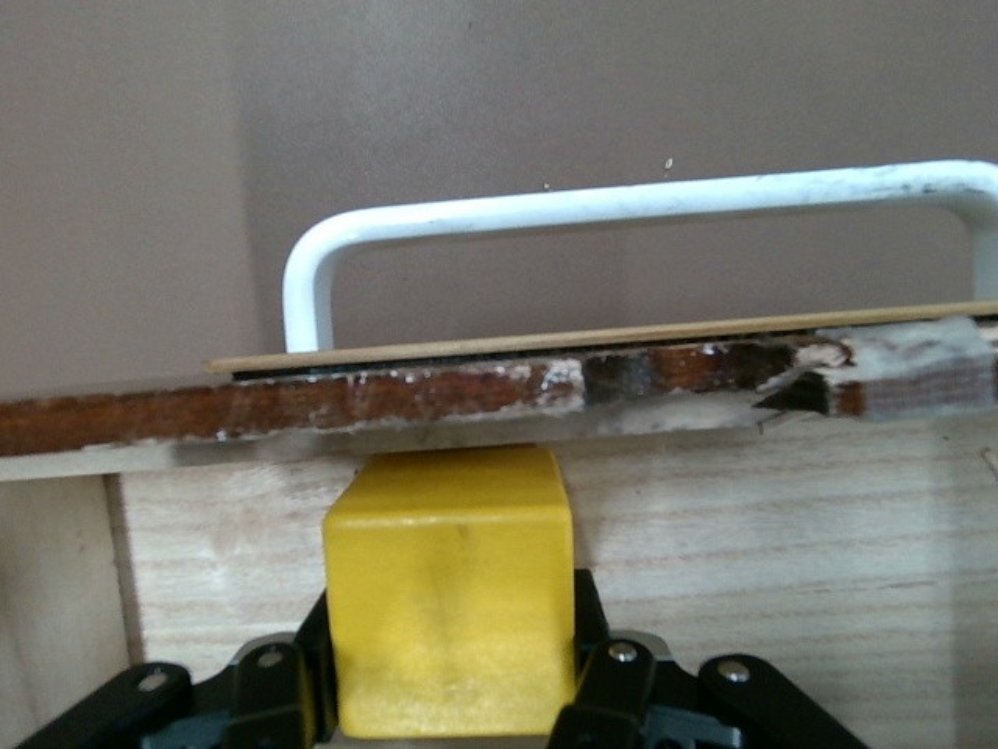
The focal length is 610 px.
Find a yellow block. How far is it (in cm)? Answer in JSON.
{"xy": [448, 545], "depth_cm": 12.0}
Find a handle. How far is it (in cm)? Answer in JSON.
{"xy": [958, 186], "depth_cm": 12.7}
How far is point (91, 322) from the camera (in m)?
0.280
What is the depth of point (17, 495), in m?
0.142
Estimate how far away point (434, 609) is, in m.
0.121
